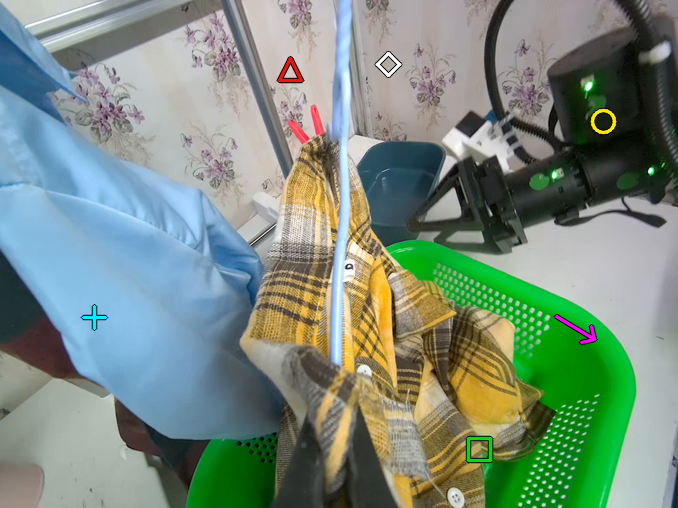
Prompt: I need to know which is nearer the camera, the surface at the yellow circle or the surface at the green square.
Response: the surface at the yellow circle

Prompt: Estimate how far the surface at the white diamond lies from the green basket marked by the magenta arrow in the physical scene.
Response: 26.9 inches

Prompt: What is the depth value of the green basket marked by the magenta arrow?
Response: 10.6 inches

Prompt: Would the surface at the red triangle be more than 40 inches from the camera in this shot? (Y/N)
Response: N

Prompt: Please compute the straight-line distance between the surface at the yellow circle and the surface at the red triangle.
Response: 24.1 inches

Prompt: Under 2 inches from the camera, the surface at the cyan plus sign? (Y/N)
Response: N

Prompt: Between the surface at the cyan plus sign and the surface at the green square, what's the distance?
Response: 12.1 inches

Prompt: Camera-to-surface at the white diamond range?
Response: 27.7 inches

